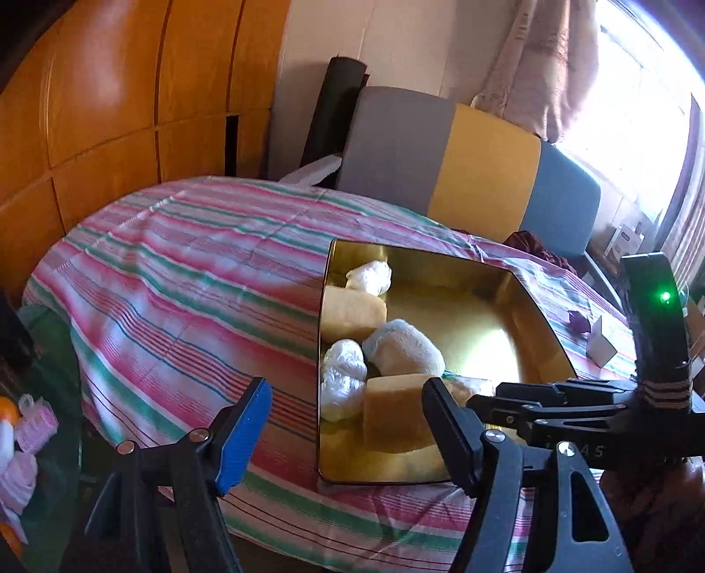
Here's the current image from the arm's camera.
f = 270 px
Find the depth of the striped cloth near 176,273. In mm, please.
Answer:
~308mm
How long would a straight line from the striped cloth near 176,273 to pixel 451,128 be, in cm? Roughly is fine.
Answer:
~98cm
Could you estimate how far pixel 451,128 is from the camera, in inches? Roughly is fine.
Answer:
~31in
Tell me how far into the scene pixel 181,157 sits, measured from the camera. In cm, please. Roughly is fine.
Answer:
~70cm
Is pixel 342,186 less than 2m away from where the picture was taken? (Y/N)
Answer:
Y
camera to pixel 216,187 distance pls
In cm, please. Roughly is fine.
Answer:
~53cm
